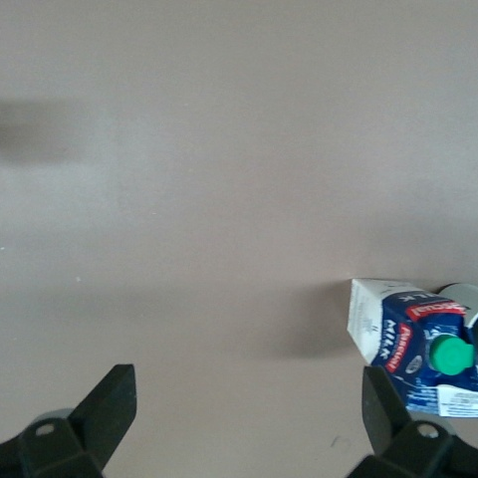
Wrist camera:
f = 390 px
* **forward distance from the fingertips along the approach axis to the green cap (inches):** 5.5
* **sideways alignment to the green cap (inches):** 6.0 right
